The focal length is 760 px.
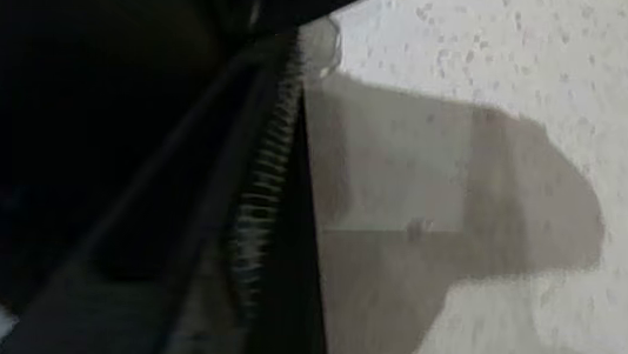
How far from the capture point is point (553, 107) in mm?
277

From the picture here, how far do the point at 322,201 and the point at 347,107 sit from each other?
0.04 meters

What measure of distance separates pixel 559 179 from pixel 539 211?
0.050ft

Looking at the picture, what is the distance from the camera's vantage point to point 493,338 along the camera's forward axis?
0.24m

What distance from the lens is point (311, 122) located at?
27.8 centimetres

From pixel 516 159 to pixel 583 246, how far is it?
3.9 centimetres

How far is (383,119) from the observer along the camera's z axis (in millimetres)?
278

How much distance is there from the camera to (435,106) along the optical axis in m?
0.28

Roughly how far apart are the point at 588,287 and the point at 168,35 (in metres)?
0.15

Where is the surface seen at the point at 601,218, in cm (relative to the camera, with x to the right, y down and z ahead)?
(9.9, 1.5, 25.5)

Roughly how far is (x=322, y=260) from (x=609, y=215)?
9.9cm

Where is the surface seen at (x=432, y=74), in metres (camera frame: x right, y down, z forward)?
(0.045, -0.039, 0.287)

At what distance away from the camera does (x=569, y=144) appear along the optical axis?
0.884ft

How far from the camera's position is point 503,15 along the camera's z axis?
0.30m

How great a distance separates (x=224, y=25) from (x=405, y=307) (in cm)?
10.2

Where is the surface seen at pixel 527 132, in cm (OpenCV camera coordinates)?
(7.8, -1.6, 27.2)

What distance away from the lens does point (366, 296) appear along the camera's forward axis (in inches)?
9.69

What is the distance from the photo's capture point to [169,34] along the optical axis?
0.21 meters
